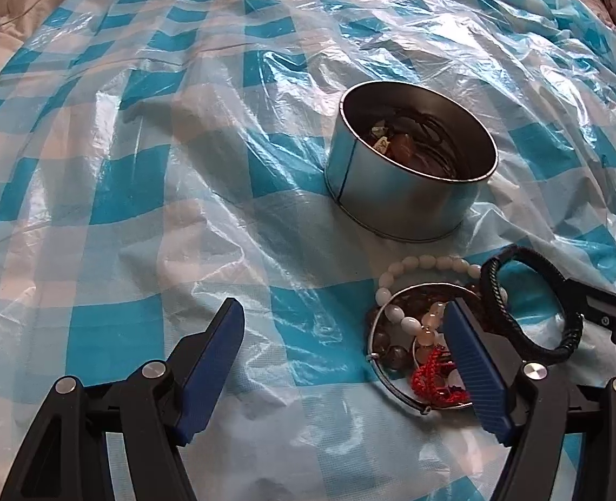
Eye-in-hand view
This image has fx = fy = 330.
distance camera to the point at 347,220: 0.185m
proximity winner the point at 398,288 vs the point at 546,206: the point at 398,288
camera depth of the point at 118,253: 0.166m
